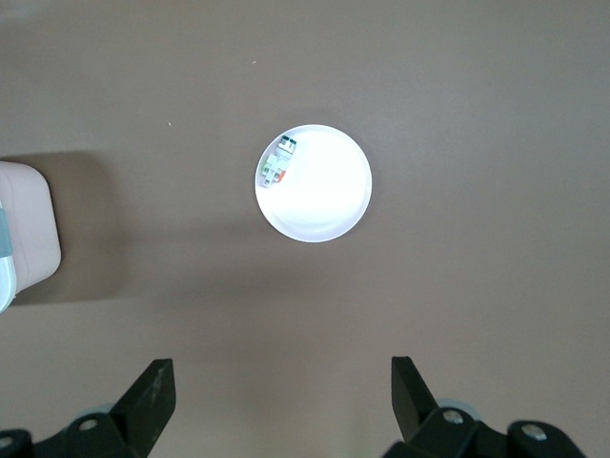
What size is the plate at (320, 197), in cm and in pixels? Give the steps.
Actual size ≈ 18.4 cm
Edges: (254, 183), (371, 183)
Apparent size = 371 - 254 = 117 px
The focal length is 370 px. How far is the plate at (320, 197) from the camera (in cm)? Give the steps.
Distance = focal length * actual size / apparent size = 370 * 18.4 / 117 = 58.2 cm
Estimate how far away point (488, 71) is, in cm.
56.0
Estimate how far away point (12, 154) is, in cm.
61.3
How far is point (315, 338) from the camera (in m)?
0.639
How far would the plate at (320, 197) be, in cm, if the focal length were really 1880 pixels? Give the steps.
Distance = focal length * actual size / apparent size = 1880 * 18.4 / 117 = 295.7 cm
